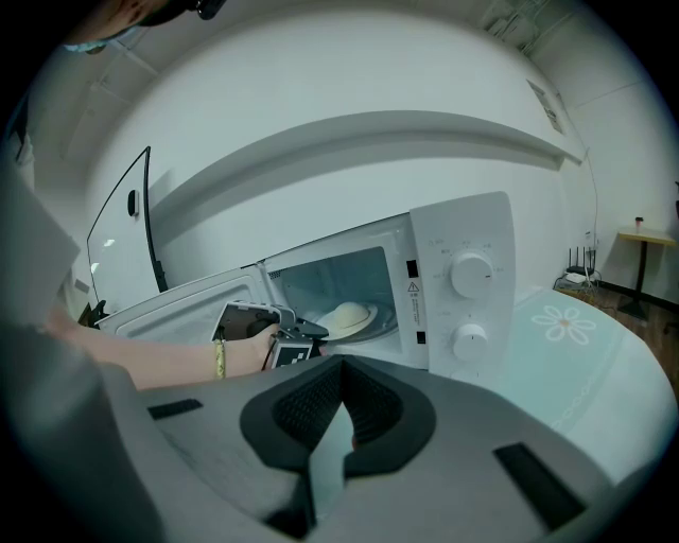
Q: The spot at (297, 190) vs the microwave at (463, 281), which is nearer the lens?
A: the microwave at (463, 281)
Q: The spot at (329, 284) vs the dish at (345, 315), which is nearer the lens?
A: the dish at (345, 315)
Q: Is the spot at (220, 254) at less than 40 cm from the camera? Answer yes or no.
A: no
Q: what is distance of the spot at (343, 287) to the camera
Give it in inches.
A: 22.4 in
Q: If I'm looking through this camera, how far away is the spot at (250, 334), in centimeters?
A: 22.5 cm
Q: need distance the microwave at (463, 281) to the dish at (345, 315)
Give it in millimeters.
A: 270 mm
